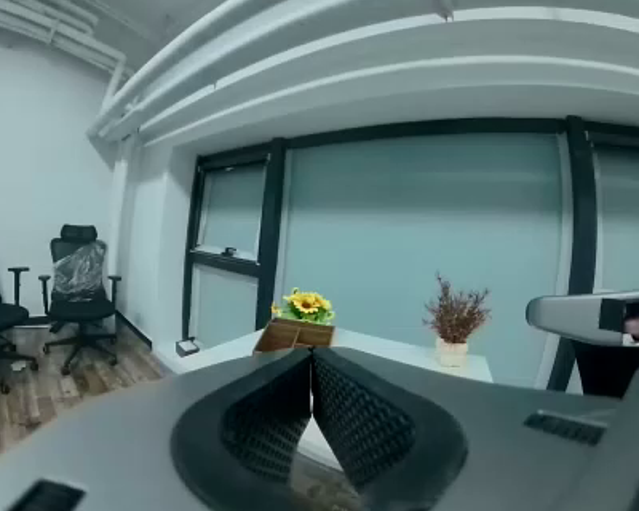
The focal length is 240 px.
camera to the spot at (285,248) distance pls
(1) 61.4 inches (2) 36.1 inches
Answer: (1) 61.4 inches
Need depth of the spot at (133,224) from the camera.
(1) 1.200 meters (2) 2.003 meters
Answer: (2) 2.003 meters
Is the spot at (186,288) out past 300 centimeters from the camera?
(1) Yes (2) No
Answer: (2) No
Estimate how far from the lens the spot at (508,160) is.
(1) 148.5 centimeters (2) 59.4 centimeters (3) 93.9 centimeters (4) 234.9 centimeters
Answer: (3) 93.9 centimeters
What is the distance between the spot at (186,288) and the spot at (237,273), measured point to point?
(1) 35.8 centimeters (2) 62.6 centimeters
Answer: (2) 62.6 centimeters
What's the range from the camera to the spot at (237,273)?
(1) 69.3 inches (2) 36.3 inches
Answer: (1) 69.3 inches
